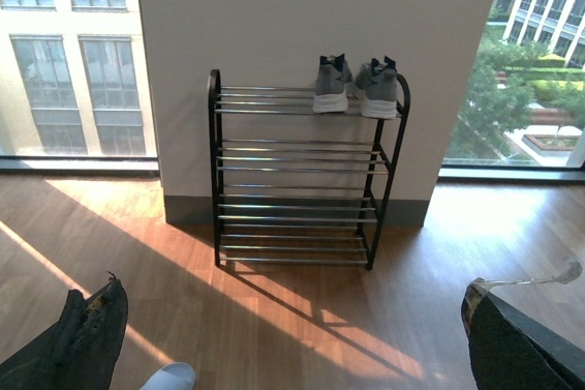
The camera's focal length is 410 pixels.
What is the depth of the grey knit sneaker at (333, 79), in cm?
92.8
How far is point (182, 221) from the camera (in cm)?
135.5
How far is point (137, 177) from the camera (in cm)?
161.2
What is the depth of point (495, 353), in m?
0.086
